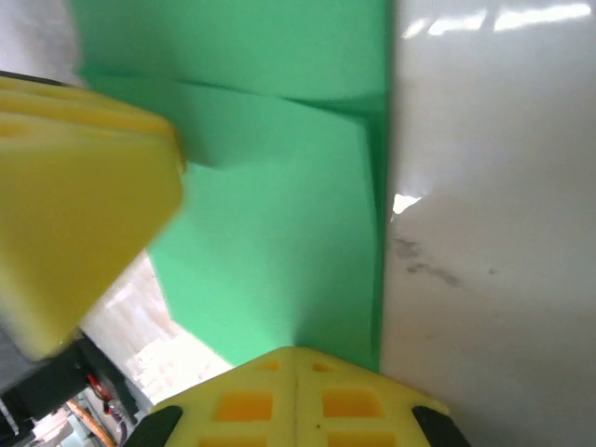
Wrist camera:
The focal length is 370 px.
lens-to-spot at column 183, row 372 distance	6.9 inches
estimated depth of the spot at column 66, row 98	3.2 inches
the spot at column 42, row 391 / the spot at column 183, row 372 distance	9.7 inches
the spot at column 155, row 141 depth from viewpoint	2.9 inches
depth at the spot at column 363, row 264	2.4 inches
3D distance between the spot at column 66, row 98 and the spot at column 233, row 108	1.7 inches
